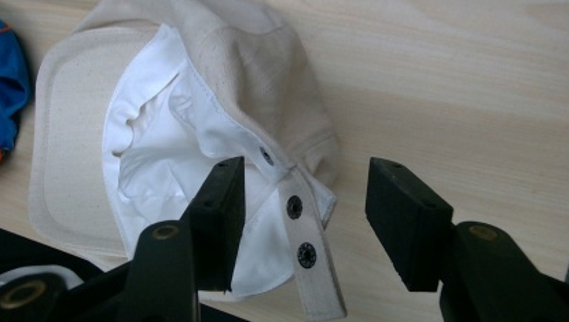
the spot at (257, 54) observed depth - 0.142 m
the spot at (257, 152) observed depth - 0.107 m
the spot at (194, 54) observed depth - 0.133 m
the spot at (451, 168) observed depth - 0.197 m
the spot at (393, 131) observed depth - 0.205 m
the spot at (10, 37) observed depth - 0.254 m
real distance the spot at (257, 152) to the spot at (257, 54) - 0.059 m
